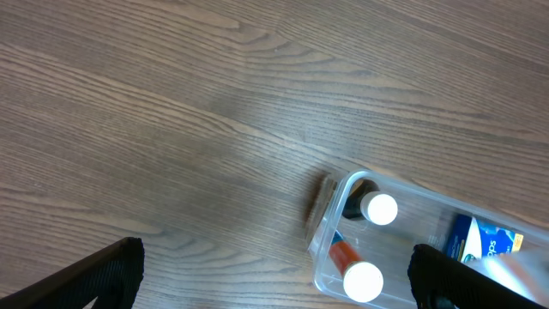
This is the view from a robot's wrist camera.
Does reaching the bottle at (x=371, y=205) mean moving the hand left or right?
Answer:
right
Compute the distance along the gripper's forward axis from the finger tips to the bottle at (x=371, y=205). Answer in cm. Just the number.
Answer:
14.3
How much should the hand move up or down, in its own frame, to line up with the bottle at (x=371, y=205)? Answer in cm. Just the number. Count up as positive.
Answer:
-8.5
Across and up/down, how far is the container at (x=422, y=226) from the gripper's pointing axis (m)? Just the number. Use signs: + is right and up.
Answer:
(+0.207, -0.188)
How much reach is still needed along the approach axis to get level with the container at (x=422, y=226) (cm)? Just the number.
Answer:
23.6
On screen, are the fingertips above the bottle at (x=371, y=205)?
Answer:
no
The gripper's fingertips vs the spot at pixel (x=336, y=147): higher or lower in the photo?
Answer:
lower
